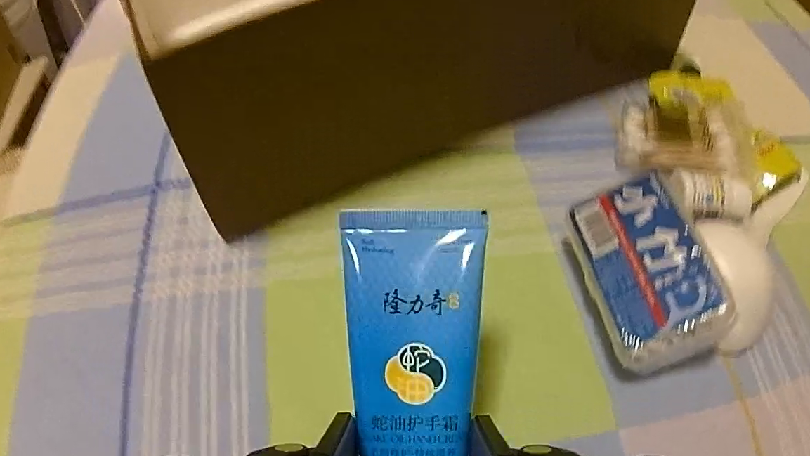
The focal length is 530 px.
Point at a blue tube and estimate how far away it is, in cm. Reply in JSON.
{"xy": [413, 336], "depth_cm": 12.6}
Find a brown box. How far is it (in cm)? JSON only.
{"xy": [425, 83], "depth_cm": 23.9}
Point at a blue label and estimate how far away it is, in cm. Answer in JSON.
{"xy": [649, 265], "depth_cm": 20.6}
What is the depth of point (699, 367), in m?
0.222
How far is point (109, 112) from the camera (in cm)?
31.9
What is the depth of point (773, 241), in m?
0.262
